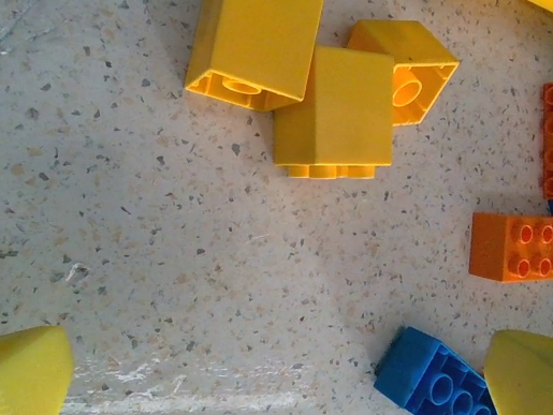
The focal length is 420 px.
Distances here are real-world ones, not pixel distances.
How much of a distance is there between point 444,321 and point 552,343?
0.13 meters

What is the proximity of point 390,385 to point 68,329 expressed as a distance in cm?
13.0

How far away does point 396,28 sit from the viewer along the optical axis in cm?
16.1

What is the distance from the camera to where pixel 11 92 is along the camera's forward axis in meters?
0.12

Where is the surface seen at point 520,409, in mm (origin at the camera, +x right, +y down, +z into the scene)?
(48, 40, 84)

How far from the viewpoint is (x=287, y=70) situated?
0.13 m

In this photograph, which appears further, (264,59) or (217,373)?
(217,373)

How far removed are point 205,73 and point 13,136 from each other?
0.203 feet

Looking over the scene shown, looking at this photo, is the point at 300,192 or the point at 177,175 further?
the point at 300,192

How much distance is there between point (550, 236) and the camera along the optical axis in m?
0.20

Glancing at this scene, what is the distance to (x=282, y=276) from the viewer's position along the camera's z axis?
168mm

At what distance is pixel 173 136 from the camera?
5.70 inches

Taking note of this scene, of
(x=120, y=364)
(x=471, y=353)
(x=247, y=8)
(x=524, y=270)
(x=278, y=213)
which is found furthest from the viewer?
(x=471, y=353)

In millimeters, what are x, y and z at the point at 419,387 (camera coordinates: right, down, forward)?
(61, 77, 181)

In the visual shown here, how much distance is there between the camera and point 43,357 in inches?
3.27

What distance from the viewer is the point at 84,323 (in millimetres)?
137

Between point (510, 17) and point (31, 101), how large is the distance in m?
0.22

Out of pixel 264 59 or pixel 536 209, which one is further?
pixel 536 209

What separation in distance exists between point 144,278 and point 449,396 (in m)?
0.14

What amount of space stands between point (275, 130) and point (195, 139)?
3.1 cm

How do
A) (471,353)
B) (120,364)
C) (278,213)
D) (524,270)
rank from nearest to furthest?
(120,364), (278,213), (524,270), (471,353)

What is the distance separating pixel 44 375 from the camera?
83mm

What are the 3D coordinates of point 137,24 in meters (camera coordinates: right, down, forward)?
(-0.046, -0.061, 0.136)
